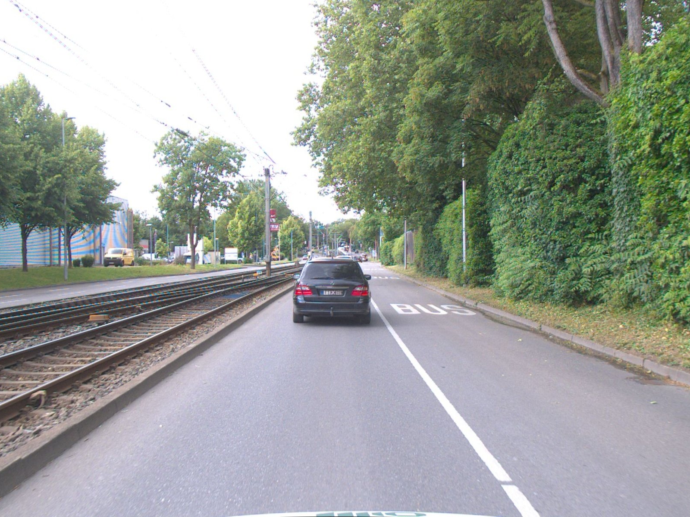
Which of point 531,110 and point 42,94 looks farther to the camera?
point 42,94

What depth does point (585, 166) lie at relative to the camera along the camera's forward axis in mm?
16431

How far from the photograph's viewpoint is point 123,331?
1417cm

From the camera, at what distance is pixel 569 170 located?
54.7ft

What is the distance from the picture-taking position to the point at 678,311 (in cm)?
1117

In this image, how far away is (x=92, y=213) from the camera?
2282 inches

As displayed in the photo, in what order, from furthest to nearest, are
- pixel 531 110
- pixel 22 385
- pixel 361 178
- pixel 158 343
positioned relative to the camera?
pixel 361 178
pixel 531 110
pixel 158 343
pixel 22 385

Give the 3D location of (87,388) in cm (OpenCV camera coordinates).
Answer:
(-286, 138, 770)

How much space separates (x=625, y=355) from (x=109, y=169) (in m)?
55.6

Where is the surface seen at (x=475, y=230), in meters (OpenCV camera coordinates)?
(5.38, -1.09, 28.82)

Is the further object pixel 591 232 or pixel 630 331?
pixel 591 232

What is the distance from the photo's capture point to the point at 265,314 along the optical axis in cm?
1794

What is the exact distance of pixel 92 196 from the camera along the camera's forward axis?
5735 cm

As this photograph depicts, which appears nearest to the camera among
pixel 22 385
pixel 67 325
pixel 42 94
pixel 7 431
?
pixel 7 431

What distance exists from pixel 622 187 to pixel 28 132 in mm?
44073

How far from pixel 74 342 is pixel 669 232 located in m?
9.79

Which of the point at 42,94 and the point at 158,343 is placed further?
the point at 42,94

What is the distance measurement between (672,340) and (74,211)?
55.2 m

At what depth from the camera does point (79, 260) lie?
205ft

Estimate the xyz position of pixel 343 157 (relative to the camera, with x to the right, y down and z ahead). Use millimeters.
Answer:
(-69, -5114, 36989)

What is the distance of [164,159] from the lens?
73.7m

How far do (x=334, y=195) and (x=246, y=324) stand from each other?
28.2m

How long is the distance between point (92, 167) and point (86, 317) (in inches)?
1801
